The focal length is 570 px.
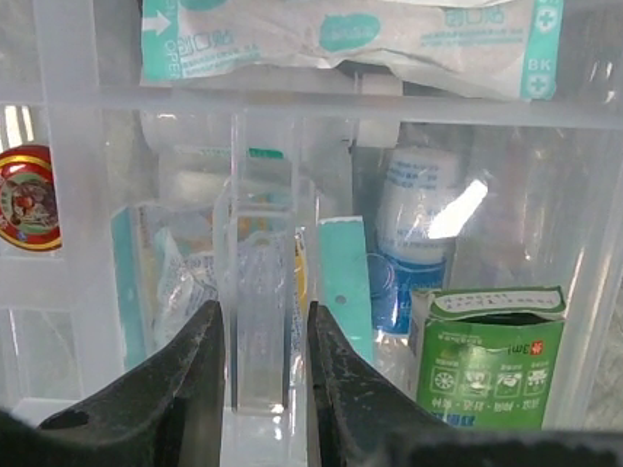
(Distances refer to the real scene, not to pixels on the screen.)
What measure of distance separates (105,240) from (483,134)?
17.0 centimetres

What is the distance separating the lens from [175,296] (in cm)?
24.0

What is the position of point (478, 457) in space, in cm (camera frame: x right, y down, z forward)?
(1.0, 1.3, 3.3)

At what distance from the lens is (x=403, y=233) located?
0.786 ft

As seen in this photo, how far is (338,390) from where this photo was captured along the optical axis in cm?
8.8

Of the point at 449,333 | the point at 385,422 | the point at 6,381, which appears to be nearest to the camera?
the point at 385,422

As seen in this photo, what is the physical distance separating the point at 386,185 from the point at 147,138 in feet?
0.342

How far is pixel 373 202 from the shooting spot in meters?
0.254

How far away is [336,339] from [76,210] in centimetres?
15.0

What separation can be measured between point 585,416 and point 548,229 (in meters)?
0.108

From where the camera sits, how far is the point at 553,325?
0.439 feet

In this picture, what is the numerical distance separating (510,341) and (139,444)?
0.319 ft

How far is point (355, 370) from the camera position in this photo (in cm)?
9.7

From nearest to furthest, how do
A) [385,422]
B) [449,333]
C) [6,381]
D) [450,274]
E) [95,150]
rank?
1. [385,422]
2. [449,333]
3. [95,150]
4. [450,274]
5. [6,381]

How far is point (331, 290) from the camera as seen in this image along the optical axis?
23.6 cm

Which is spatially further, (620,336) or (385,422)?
(620,336)

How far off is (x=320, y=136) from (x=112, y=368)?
135 millimetres

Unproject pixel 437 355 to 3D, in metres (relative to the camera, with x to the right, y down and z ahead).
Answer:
(0.030, 0.029, 0.135)

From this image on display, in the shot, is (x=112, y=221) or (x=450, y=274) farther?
(x=450, y=274)

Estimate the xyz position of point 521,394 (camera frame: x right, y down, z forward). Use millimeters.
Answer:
(51, 39, 137)

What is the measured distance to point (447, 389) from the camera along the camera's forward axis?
0.136 metres

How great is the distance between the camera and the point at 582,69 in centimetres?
24.5

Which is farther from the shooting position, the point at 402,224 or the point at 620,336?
the point at 620,336
